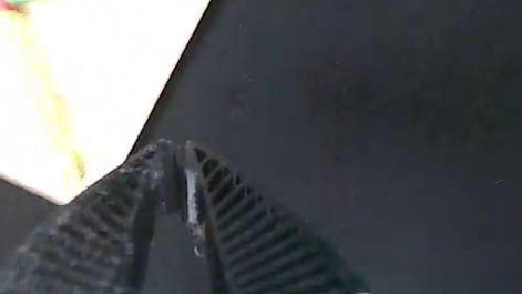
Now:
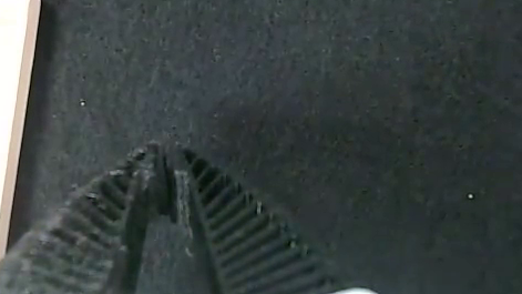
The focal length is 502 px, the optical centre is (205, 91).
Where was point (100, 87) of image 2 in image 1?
[266, 15]
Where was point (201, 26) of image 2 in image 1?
out of view
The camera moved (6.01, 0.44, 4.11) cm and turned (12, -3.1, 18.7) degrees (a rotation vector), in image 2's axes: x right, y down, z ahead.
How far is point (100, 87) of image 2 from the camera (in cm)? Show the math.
Match in image 1: (266, 15)
Lens distortion: small
Corrected for the turn = (266, 15) rotated by (-12, 3.1, -18.7) degrees = (282, 99)
Shift in x = 282 − 100 = 182 px
Pixels from centre = 282 − 205 = 77 px
Depth = (focal length × move right − pixels from centre × move ahead) / shift = (502 × 6.01 − 77 × 4.11) / 182 = (3017.02 − 316.47) / 182 = 2700.55 / 182 = 14.8 cm
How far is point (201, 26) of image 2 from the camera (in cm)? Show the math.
Match in image 1: out of view, so can't triangulate
Estimated depth ≈ 14.7 cm
